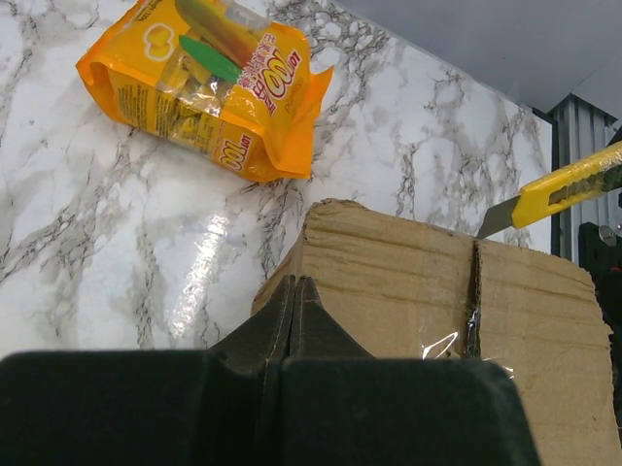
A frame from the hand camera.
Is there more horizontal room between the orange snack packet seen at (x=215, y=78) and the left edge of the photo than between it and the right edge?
no
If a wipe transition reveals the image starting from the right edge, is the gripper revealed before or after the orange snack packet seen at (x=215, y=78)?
before
